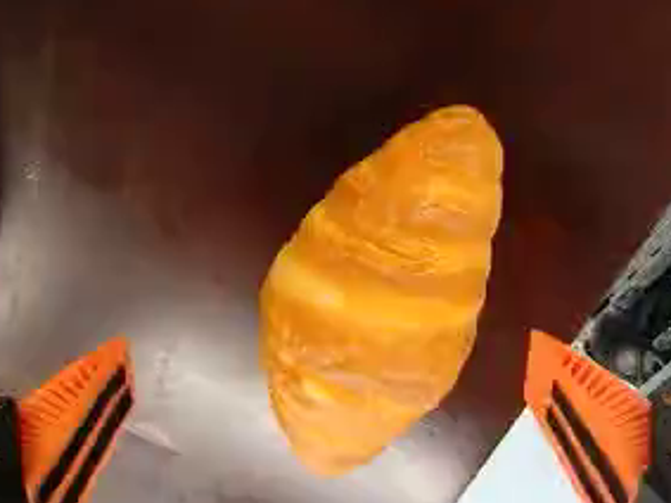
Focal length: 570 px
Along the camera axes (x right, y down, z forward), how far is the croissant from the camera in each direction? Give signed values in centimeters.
(1.6, 1.9, 15.9)
